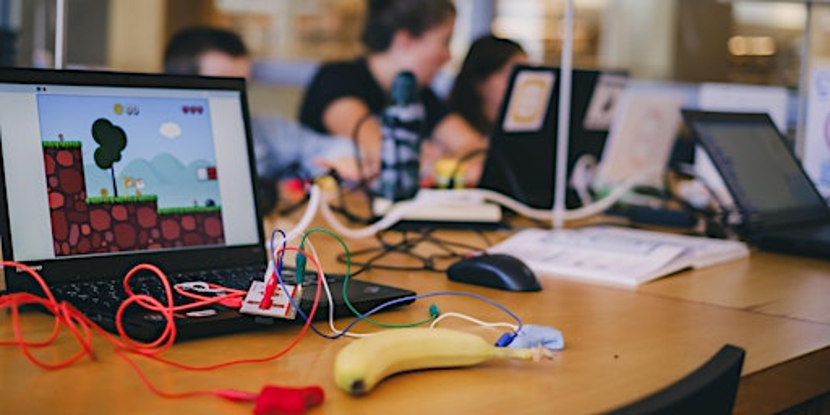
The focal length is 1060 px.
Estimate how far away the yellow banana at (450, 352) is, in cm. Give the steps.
Opposite edges: (342, 391), (548, 350)
Real span ≈ 19.7 cm
Span in pixels = √((548 − 342)² + (391 − 350)²) = 210 px
Distance = focal length × real span ÷ span in pixels = 1060 × 19.7 ÷ 210 = 99.4 cm
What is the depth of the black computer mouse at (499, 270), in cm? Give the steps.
Opposite edges: (446, 270), (541, 286)
Real span ≈ 13.2 cm
Span in pixels = √((541 − 446)² + (286 − 270)²) = 96 px
Distance = focal length × real span ÷ span in pixels = 1060 × 13.2 ÷ 96 = 145.8 cm
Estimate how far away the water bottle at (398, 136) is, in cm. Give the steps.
Opposite edges: (405, 71), (398, 201)
Real span ≈ 27.1 cm
Span in pixels = √((405 − 398)² + (201 − 71)²) = 130 px
Distance = focal length × real span ÷ span in pixels = 1060 × 27.1 ÷ 130 = 221.0 cm
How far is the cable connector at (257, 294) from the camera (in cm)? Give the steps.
Opposite edges: (240, 306), (296, 312)
Real span ≈ 6.0 cm
Span in pixels = √((296 − 240)² + (312 − 306)²) = 56 px
Distance = focal length × real span ÷ span in pixels = 1060 × 6.0 ÷ 56 = 113.6 cm
